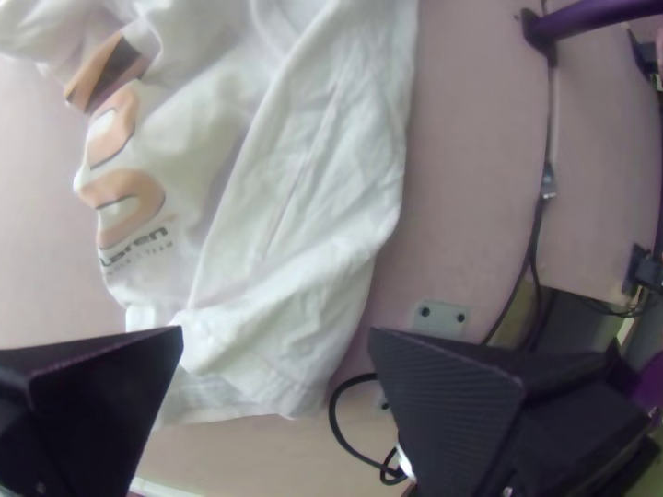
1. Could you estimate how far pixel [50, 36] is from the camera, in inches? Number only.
4.6
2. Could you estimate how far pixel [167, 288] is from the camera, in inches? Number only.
8.0
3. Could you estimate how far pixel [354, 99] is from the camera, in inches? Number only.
7.3
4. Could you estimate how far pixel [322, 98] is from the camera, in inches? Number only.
7.0
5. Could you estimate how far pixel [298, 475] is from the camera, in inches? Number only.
11.4
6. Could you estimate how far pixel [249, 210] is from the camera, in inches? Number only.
7.4
